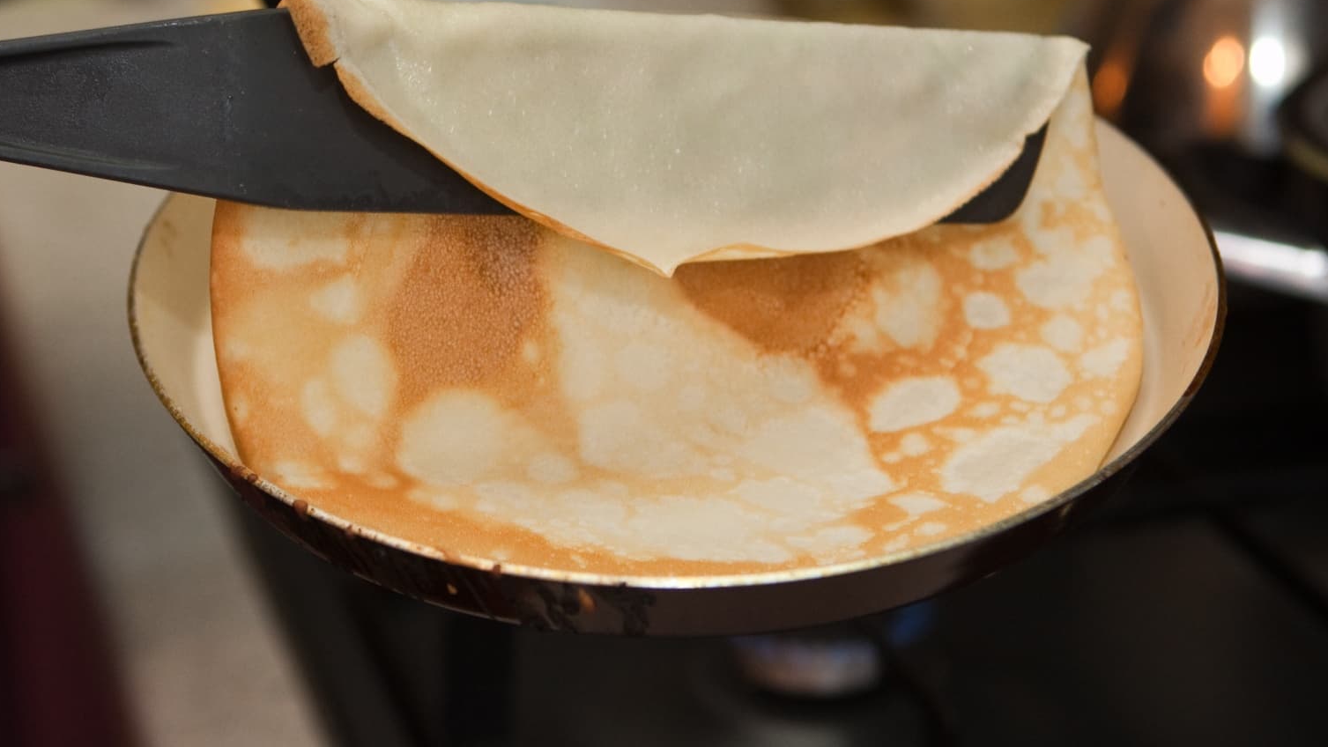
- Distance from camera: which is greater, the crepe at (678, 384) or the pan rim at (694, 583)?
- The crepe.
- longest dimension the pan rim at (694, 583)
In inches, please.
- 7.5 in.
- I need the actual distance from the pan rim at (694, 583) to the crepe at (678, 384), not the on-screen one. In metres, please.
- 0.095 m.
